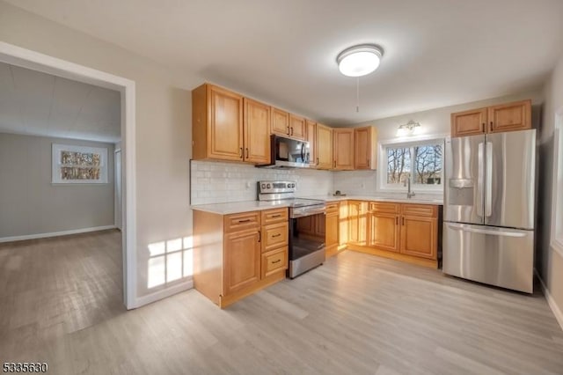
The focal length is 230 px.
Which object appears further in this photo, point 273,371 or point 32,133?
point 32,133

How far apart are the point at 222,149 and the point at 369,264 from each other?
8.71ft

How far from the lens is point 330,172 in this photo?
16.5ft

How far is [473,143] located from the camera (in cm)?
275

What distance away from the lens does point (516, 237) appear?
99.8 inches

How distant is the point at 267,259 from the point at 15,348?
6.74 ft

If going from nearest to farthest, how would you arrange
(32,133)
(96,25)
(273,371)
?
(273,371) → (96,25) → (32,133)

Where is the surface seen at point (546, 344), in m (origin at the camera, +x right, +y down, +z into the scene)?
(2.00, 1.19, 1.74)

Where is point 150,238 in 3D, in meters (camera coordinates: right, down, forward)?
(-1.33, 0.52, 2.34)

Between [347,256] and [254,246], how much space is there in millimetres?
1927

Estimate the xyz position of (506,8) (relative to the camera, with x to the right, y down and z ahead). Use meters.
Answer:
(1.55, -1.24, 1.59)

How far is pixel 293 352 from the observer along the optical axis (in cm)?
165

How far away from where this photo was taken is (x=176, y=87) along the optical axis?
2529 mm

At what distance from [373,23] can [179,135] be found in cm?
211

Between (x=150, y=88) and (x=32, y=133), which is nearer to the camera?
(x=150, y=88)

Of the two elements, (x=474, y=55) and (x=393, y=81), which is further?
(x=393, y=81)

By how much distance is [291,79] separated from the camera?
2797mm

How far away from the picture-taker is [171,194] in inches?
98.0

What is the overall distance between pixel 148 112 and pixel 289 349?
247 centimetres

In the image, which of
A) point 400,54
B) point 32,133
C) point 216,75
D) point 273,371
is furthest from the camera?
point 32,133

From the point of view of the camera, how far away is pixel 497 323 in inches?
78.4

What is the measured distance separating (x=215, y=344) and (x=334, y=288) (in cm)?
144

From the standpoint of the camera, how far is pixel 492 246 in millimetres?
2660
